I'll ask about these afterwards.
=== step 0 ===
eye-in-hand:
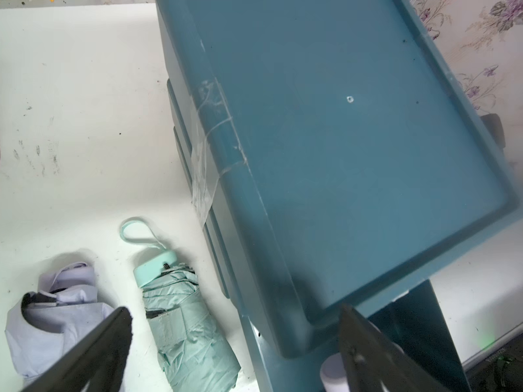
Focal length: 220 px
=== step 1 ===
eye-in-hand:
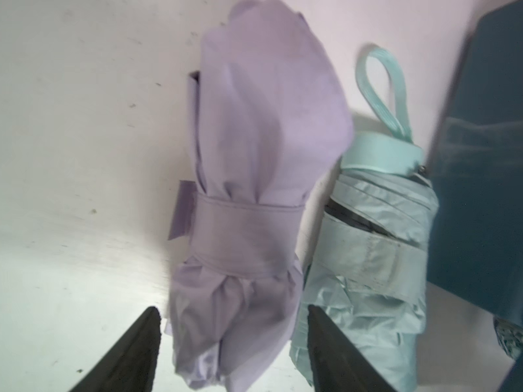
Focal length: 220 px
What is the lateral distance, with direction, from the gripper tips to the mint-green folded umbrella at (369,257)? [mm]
81 millimetres to the right
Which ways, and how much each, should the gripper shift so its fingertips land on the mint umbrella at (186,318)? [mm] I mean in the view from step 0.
57 millimetres to the left / 139 millimetres down / 97 millimetres forward
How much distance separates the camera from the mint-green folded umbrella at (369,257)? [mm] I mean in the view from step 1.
Around 136 millimetres
